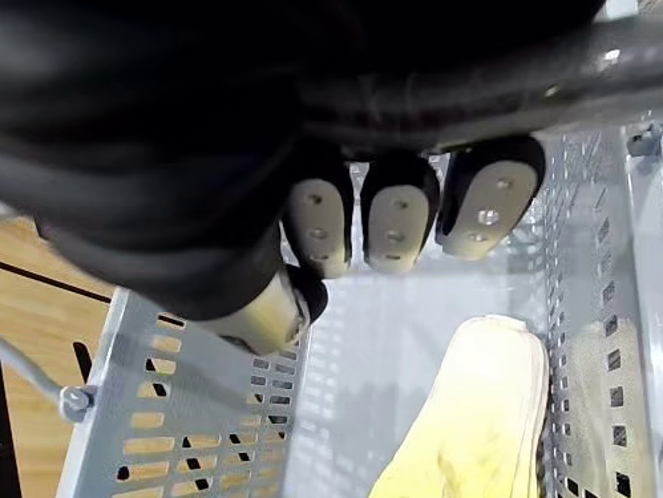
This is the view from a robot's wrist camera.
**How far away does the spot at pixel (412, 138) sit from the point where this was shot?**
Roughly 6.9 cm.

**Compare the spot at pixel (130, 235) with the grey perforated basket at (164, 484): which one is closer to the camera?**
The spot at pixel (130, 235).

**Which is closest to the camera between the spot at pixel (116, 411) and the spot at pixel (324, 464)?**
The spot at pixel (116, 411).

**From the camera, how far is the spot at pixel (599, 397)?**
Roughly 14.0 cm.

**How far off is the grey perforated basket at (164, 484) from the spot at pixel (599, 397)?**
Roughly 21.7 cm.

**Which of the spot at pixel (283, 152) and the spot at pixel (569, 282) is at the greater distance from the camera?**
The spot at pixel (569, 282).

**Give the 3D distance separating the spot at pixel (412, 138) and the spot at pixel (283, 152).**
Roughly 2.2 cm.

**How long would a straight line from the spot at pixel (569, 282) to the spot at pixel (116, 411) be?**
Roughly 23.3 cm.

